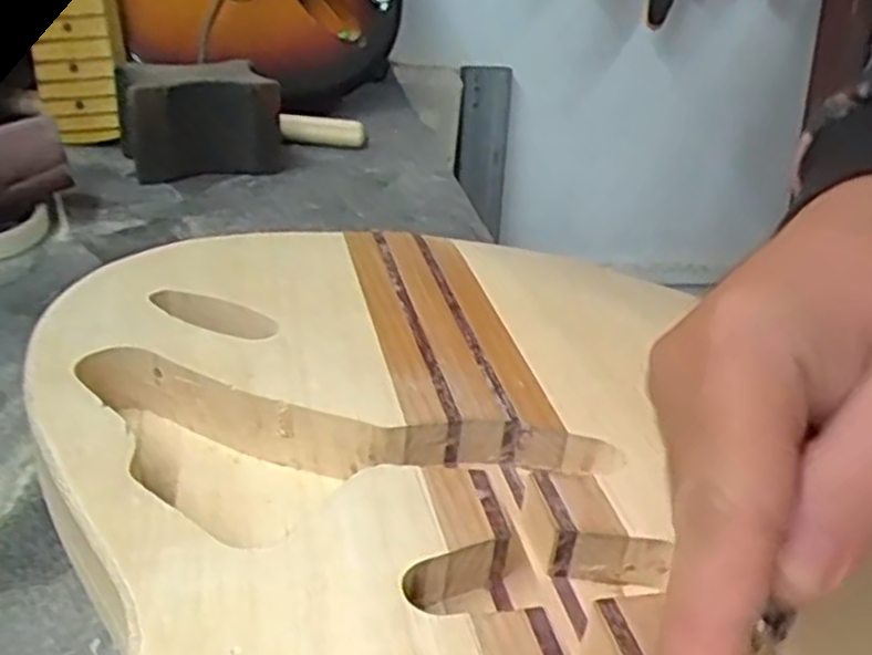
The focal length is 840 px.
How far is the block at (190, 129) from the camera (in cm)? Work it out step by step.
Edge pixels: (120, 121), (279, 121)
Actual size ≈ 10.4 cm
Size in pixels = 279 − 120 = 159 px
Distance from the camera = focal length × actual size ÷ size in pixels = 840 × 10.4 ÷ 159 = 54.9 cm
